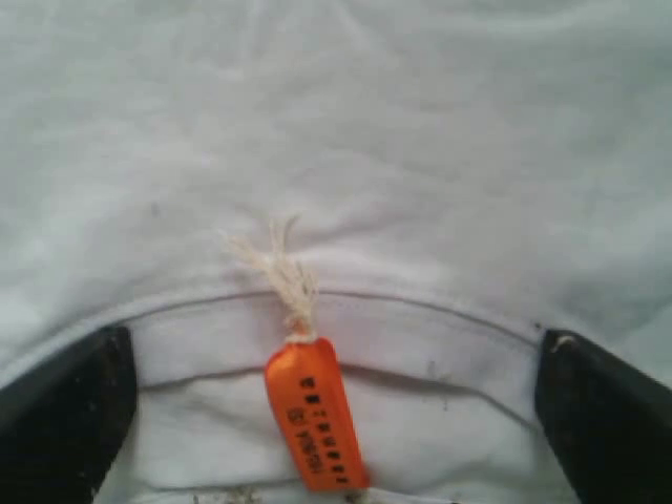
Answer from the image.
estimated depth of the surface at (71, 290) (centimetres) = 11.5
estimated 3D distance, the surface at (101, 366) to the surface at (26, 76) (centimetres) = 6.0
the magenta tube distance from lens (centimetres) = not visible
